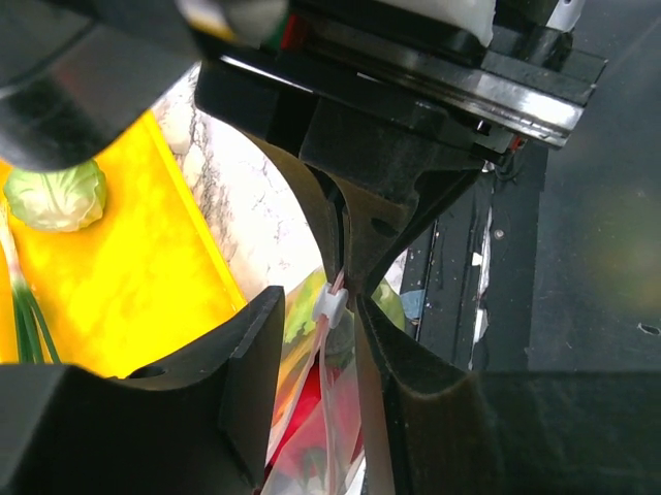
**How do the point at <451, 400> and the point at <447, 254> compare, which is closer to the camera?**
The point at <451, 400>

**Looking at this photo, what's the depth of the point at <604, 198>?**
50.6 cm

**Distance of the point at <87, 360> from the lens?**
45.2 cm

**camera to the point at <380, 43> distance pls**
7.1 cm

